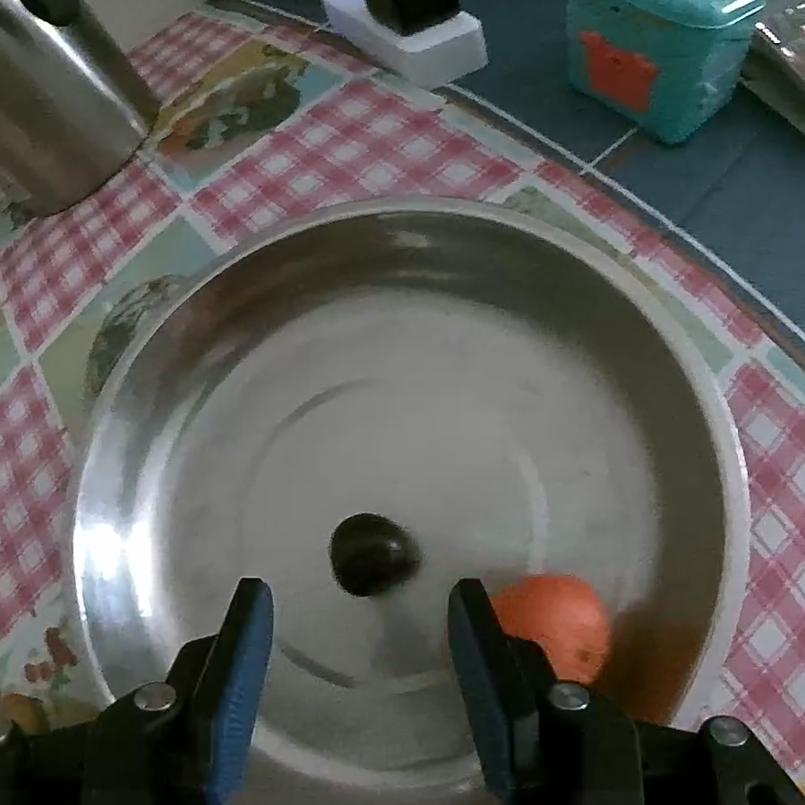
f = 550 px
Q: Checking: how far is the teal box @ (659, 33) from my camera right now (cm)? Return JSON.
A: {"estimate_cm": 14.5}
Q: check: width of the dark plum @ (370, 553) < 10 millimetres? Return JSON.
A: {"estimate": false}
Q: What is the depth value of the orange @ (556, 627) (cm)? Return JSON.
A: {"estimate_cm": 13.5}
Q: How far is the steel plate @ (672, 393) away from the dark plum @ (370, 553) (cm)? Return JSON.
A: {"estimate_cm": 10.8}
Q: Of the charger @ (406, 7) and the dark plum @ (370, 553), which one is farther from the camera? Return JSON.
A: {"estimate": "charger"}
